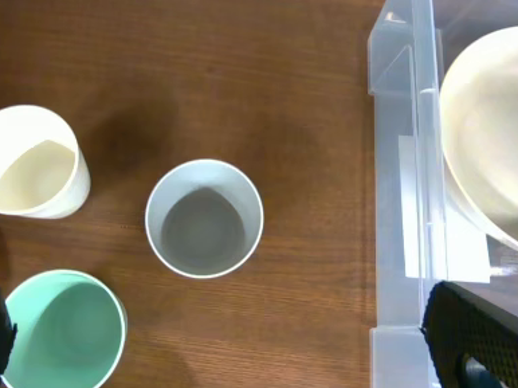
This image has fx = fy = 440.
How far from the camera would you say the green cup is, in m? 0.334m
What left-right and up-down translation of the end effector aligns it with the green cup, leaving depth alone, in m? left: 0.120m, down: 0.185m
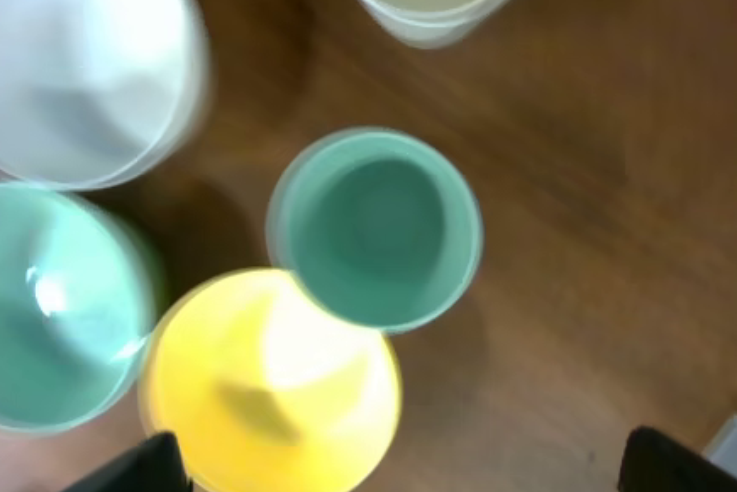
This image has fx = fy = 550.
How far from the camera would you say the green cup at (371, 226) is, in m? 0.284m
